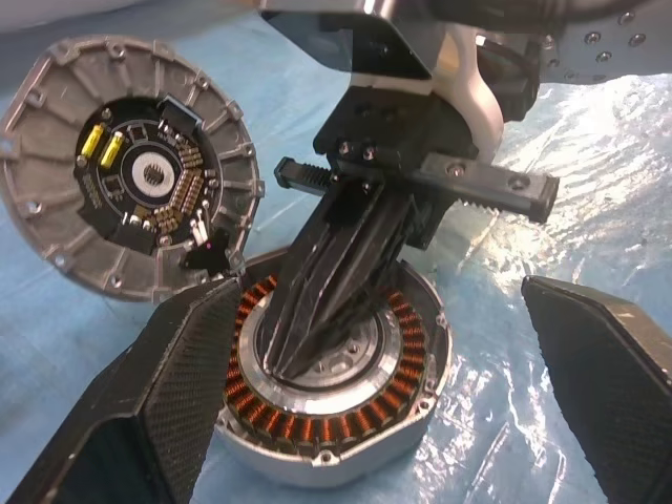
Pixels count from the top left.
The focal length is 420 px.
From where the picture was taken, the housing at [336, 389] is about 6 in away.
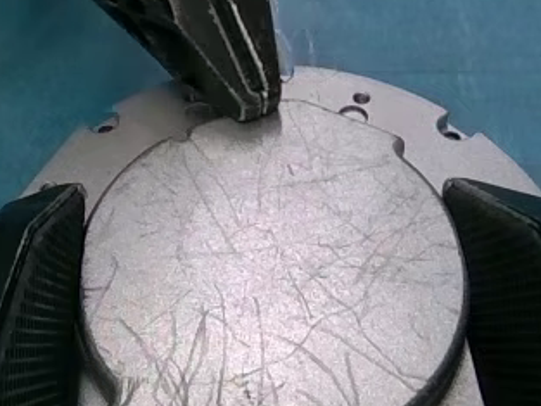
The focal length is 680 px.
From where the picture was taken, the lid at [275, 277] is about 4 in away.
